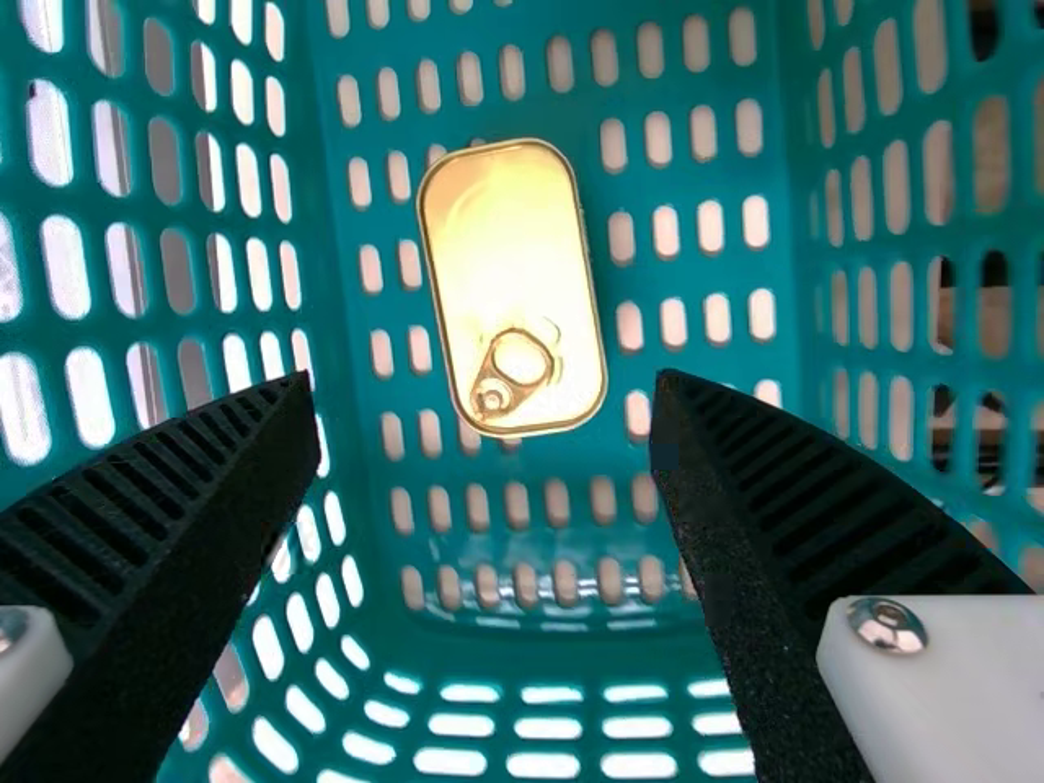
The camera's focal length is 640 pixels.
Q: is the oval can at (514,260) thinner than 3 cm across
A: no
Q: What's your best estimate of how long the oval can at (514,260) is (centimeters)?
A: Roughly 10.4 cm.
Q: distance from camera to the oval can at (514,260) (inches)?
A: 8.9 in.
